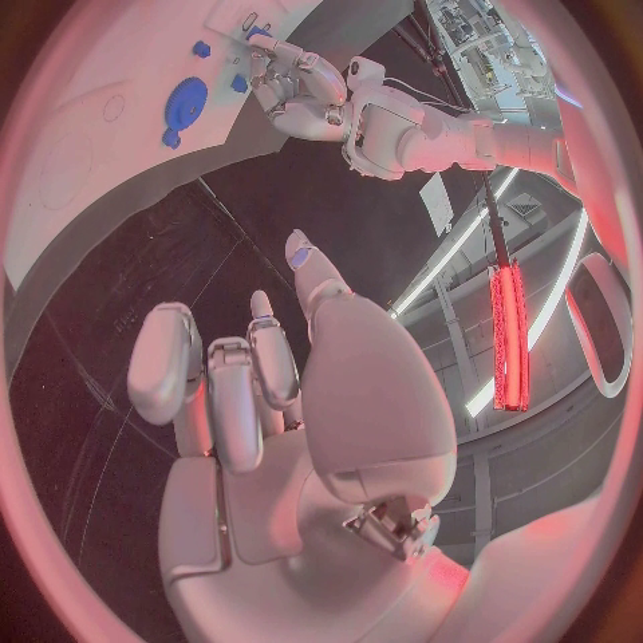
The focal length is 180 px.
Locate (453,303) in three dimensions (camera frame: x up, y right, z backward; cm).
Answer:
(22.2, 222.4, -242.8)

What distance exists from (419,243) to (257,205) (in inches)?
39.95

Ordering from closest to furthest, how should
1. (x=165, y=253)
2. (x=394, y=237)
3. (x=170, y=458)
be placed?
(x=170, y=458), (x=165, y=253), (x=394, y=237)

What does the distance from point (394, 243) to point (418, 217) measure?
0.755 ft

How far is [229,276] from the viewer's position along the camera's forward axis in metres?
0.769

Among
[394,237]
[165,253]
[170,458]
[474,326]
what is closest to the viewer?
[170,458]

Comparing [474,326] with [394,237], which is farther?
[474,326]

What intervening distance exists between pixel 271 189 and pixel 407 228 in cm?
83.1

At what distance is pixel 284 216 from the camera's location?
2.822ft

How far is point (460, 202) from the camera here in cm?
98.3

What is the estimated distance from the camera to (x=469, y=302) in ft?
7.428

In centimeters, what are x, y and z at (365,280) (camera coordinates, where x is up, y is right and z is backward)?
(19.7, 30.2, -108.0)

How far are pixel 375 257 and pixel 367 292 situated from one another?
0.600ft

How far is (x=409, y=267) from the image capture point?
1.100m

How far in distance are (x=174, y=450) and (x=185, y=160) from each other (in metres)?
0.705

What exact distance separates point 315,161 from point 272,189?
0.791 ft

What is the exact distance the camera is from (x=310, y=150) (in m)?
0.734

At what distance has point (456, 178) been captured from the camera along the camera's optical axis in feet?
3.002

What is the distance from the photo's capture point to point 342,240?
963mm

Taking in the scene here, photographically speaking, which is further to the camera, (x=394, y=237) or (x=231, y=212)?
(x=394, y=237)

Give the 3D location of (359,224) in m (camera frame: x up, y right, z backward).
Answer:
(0.433, 0.245, -0.945)

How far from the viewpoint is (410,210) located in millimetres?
961

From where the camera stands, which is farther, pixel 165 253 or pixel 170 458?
pixel 165 253
